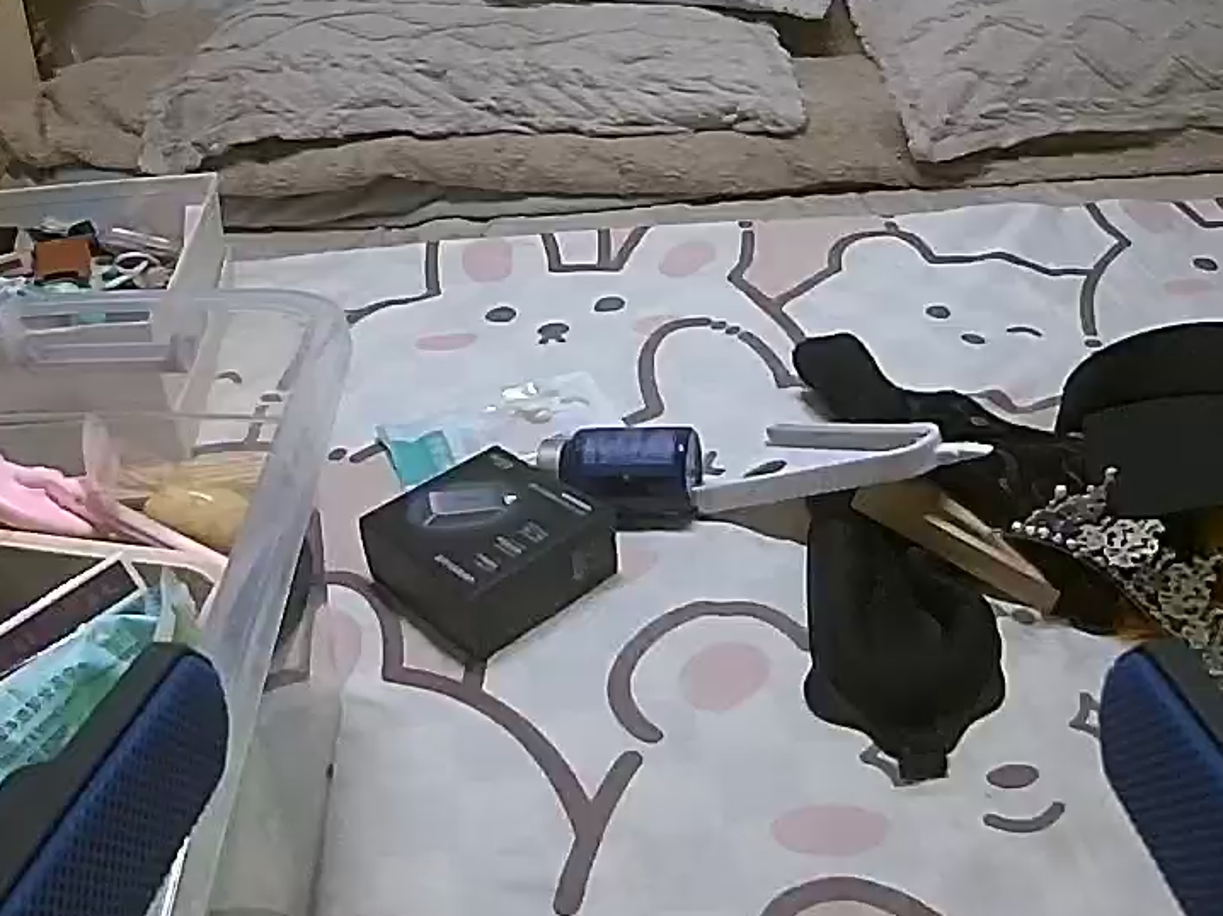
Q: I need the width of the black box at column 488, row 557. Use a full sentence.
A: The true width of the black box at column 488, row 557 is 11.0 centimeters.
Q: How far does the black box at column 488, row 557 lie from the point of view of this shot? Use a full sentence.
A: The estimated depth of the black box at column 488, row 557 from the camera is 51.4 centimeters.
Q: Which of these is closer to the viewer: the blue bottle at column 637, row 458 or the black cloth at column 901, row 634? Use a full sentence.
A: Comparing the blue bottle at column 637, row 458 and the black cloth at column 901, row 634, the smaller distance from the camera belongs to the black cloth.
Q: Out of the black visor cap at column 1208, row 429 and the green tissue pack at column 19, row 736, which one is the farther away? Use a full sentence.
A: Checking the black visor cap at column 1208, row 429 against the green tissue pack at column 19, row 736, the farther from the camera turns out to be the black visor cap.
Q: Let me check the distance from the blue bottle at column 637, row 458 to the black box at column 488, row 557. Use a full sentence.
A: In the real scene, the blue bottle at column 637, row 458 and the black box at column 488, row 557 are separated by 11.2 centimeters, point to point.
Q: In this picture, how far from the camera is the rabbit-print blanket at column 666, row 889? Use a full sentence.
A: Seen from the camera, the rabbit-print blanket at column 666, row 889 lies at a depth of 37.9 centimeters.
